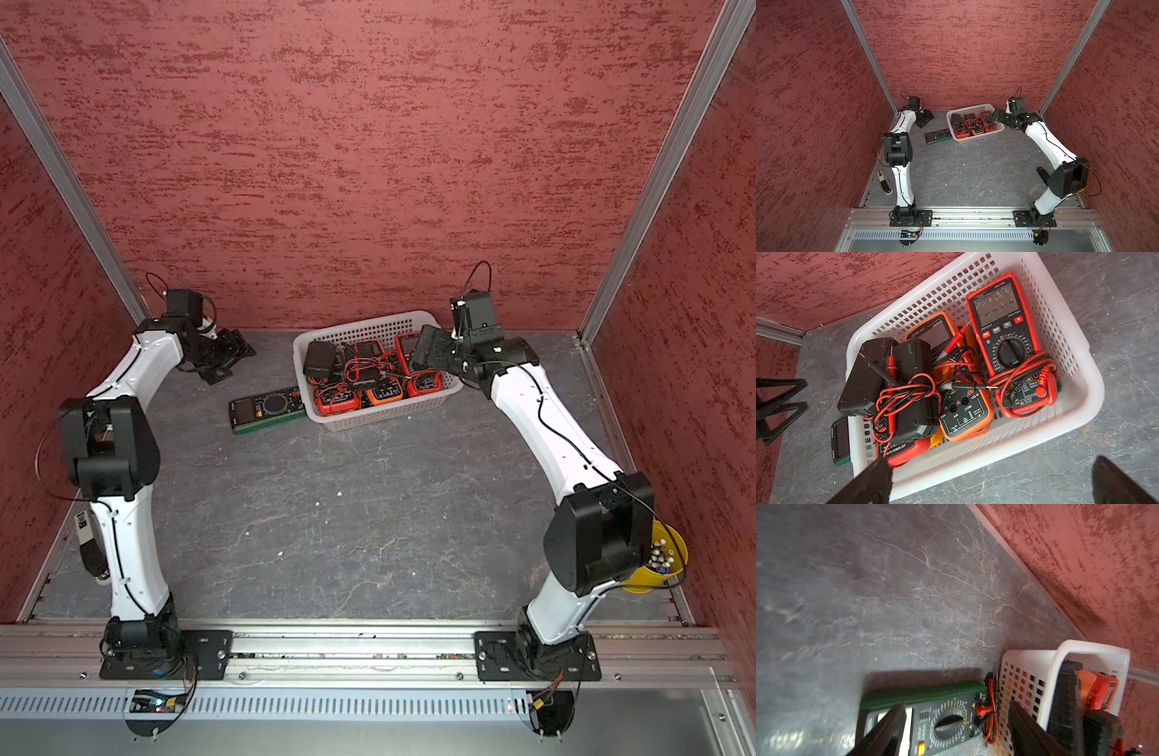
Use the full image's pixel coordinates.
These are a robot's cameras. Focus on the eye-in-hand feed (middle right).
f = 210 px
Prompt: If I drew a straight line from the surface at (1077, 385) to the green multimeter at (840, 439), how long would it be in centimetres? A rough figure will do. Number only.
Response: 48

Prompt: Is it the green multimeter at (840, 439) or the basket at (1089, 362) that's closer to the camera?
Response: basket

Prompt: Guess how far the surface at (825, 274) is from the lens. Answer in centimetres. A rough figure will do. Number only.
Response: 47

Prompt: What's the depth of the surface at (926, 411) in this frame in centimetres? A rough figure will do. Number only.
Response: 25

